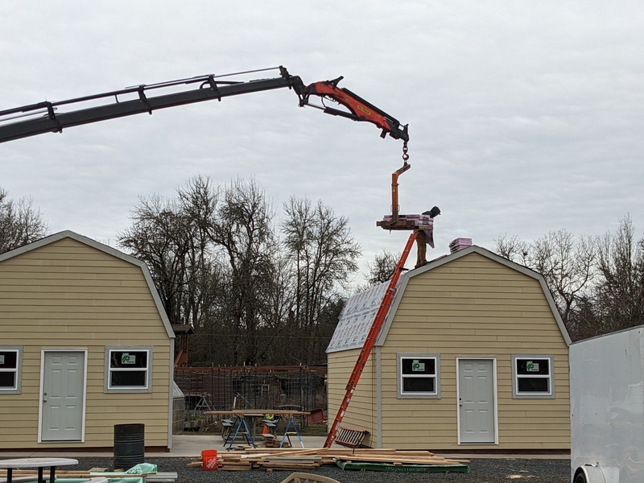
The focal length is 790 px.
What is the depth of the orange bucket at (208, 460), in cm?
1366.4
